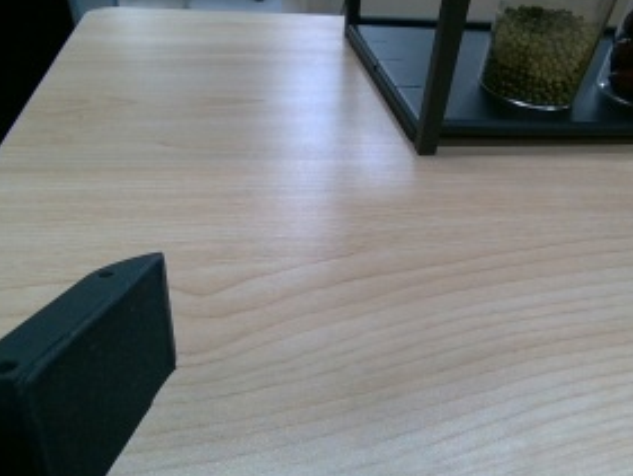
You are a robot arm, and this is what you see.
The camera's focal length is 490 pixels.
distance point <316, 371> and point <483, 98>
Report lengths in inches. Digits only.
8.8
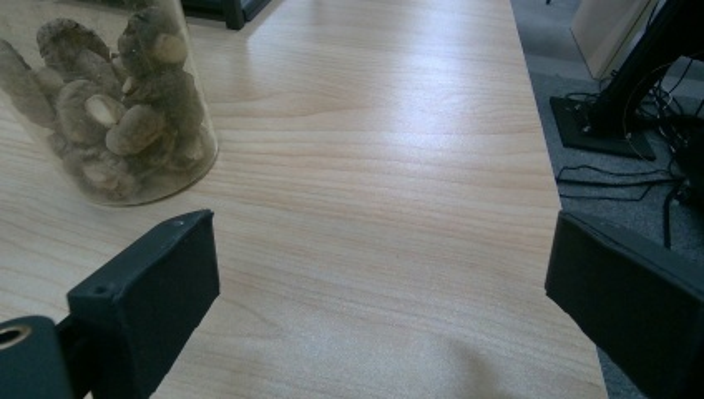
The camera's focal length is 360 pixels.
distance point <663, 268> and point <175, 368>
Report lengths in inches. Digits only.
4.9
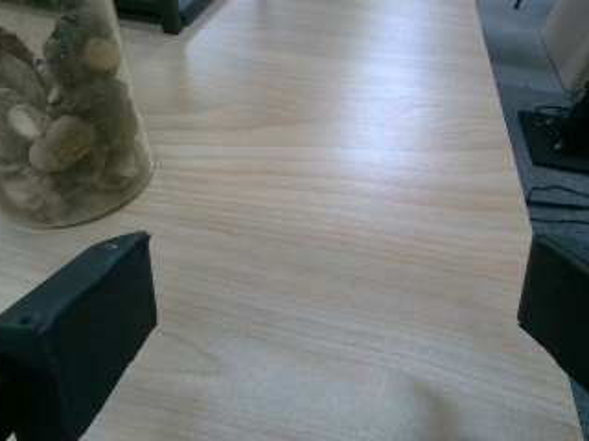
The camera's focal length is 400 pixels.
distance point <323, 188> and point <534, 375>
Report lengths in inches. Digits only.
4.0
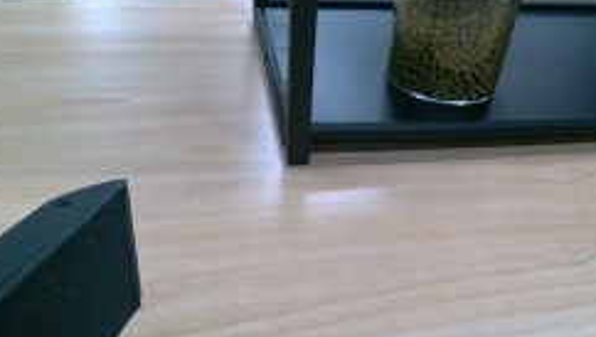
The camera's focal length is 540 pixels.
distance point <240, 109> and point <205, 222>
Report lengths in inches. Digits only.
3.7
